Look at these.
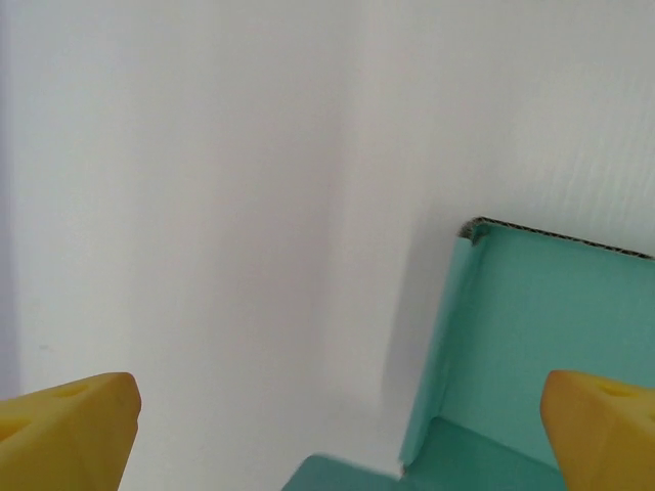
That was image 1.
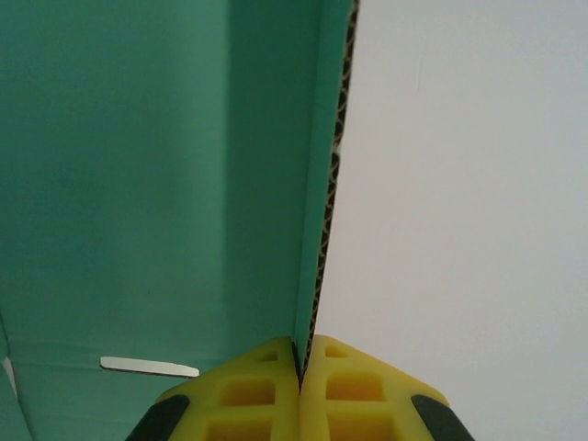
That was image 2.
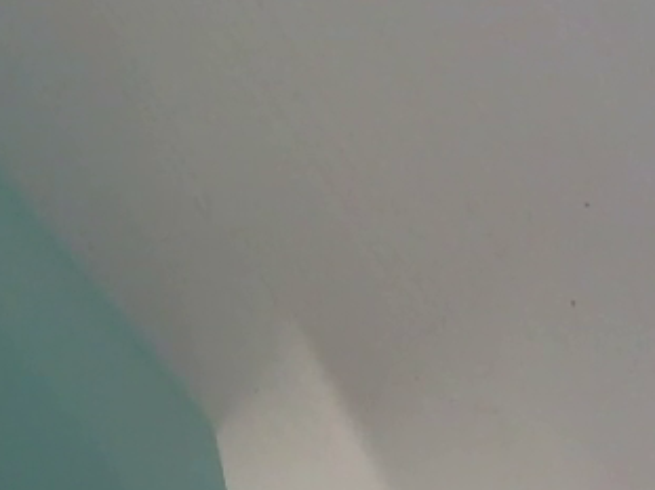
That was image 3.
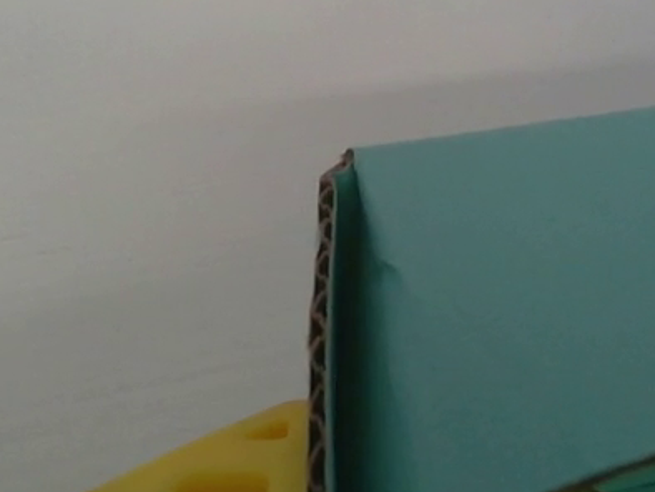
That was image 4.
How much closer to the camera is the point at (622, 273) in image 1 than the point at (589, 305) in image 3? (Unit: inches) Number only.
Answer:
1.8
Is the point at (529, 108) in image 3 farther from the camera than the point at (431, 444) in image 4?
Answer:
Yes
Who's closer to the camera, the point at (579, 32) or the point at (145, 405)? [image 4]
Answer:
point at (145, 405)
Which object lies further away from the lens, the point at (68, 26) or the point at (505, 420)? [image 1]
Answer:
point at (68, 26)
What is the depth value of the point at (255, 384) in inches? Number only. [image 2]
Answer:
2.8
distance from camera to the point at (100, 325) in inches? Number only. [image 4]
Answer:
5.7
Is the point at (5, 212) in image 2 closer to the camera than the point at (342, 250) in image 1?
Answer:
Yes
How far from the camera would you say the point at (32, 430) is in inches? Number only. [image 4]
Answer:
5.3
